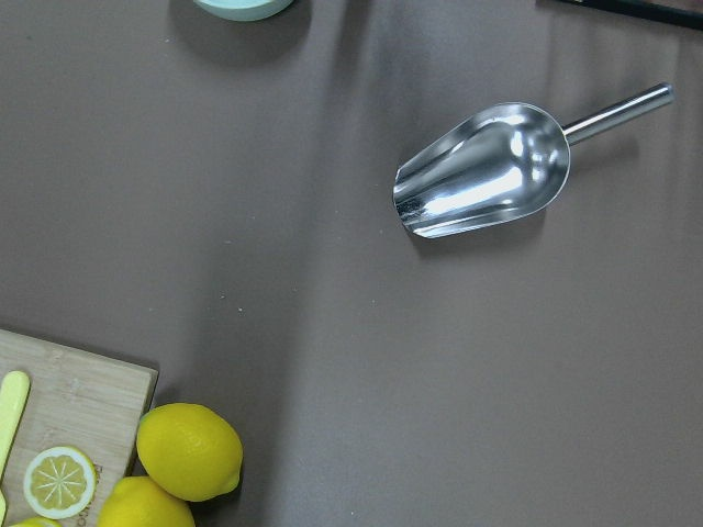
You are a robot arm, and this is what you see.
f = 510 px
From this vantage point, how far off is the surface at (x=70, y=24), in centimeters?
47.8 cm

Please compute the straight-line distance between the surface at (x=287, y=268) and the surface at (x=119, y=348). Give it in centimeters.
16.3 cm

distance camera the surface at (x=488, y=19)
Give it in centimeters.
47.6 cm

Estimate, in the real 3D scene, the distance from the surface at (x=488, y=19) to the surface at (x=70, y=24). Give it in centimeters.
39.4 cm

How far from the surface at (x=324, y=68) is the surface at (x=110, y=159), in centimeters?
21.4 cm

Would you say the surface at (x=287, y=268) sits under 20 cm away from the camera? Yes or no?
no

